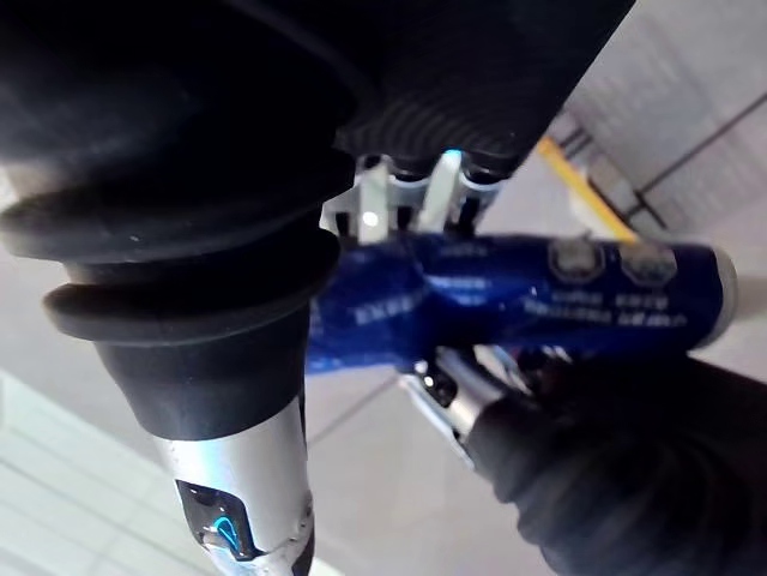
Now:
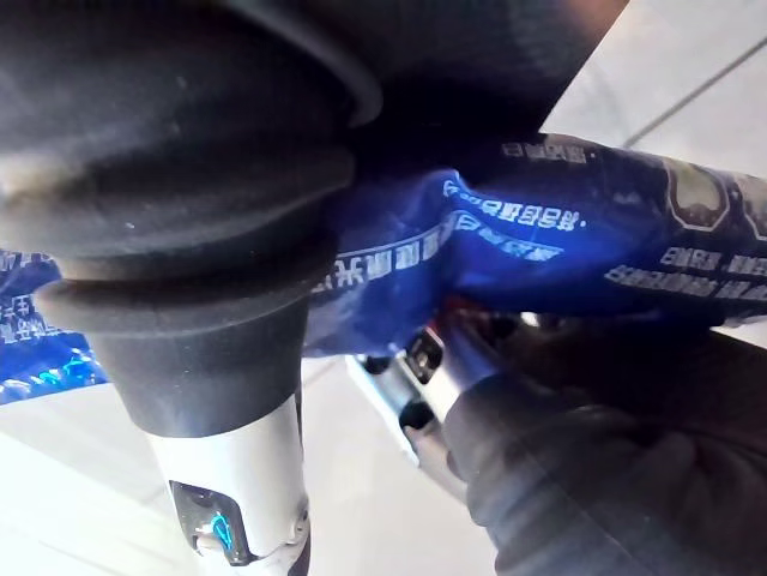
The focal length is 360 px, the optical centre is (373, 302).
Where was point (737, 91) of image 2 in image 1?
out of view
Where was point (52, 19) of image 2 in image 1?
on the gripper
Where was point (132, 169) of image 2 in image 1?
on the gripper
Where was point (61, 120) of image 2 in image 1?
on the gripper
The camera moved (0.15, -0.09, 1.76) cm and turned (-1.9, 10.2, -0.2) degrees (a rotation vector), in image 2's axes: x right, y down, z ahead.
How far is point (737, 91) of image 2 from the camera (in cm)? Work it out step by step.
In image 1: out of view, so can't triangulate
Depth ≈ 48.1 cm
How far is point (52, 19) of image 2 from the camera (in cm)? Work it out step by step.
In image 1: it moves with the camera, so can't triangulate
Depth ≈ 3.9 cm
